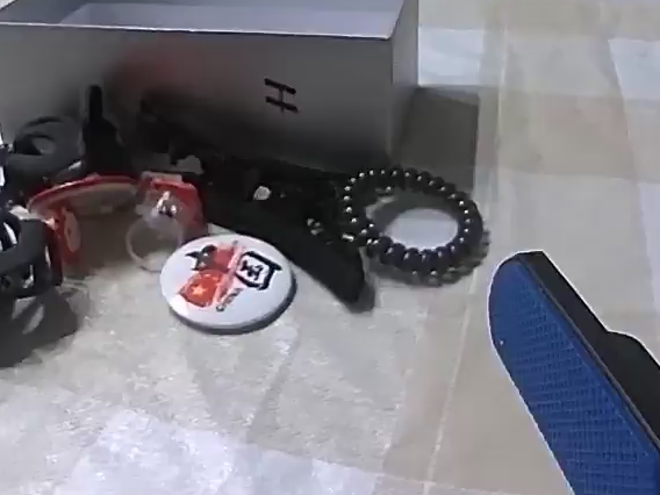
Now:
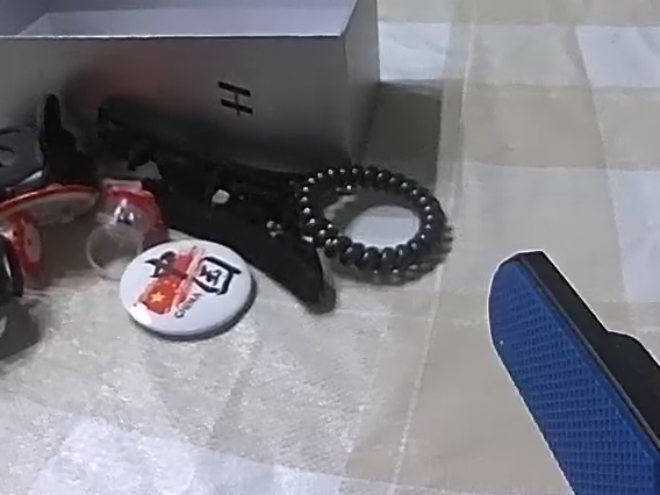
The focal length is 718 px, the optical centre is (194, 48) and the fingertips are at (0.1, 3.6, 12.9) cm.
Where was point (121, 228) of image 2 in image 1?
[162, 220]
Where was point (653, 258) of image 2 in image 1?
out of view
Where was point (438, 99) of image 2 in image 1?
[475, 105]
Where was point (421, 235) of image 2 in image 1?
[459, 239]
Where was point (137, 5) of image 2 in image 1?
out of view
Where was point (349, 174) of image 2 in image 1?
[389, 176]
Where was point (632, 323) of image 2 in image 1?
[656, 331]
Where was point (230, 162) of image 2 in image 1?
[270, 159]
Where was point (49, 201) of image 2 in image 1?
[90, 191]
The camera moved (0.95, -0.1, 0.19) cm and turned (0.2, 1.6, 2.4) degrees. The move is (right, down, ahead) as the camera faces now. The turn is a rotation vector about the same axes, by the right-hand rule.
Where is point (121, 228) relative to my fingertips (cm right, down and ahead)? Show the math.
In image 1: (162, 220)
Lens distortion: small
Without the rotation = (162, 220) rotated by (-0.2, -1.6, -2.4) degrees = (149, 225)
Shift in x = 149 - 121 = 28 px
Pixels from centre = 149 - 194 = -45 px
Depth = (focal length · move right - pixels from centre · move ahead) / shift = (718 · 0.95 - (-45) · 0.19) / 28 = (682.1 - (-8.55)) / 28 = 690.65 / 28 = 24.7 cm
Right of the camera ≈ -2.6 cm
Down from the camera ≈ 6.4 cm
From the fingertips = (right, down, depth) - fingertips = (-2.6, 6.4, 24.7) - (0.1, 3.6, 12.9) = (-2.7, 2.8, 11.8) cm
If I closed now, would that point be between the fingertips? no
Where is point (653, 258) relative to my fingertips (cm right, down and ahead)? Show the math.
In image 1: out of view, so can't triangulate
Depth ≈ 19.5 cm
Right of the camera ≈ 15.2 cm
Down from the camera ≈ 7.0 cm
From the fingertips = (right, down, depth) - fingertips = (15.2, 7.0, 19.5) - (0.1, 3.6, 12.9) = (15.1, 3.4, 6.6) cm
If I closed now, would that point be between the fingertips? no
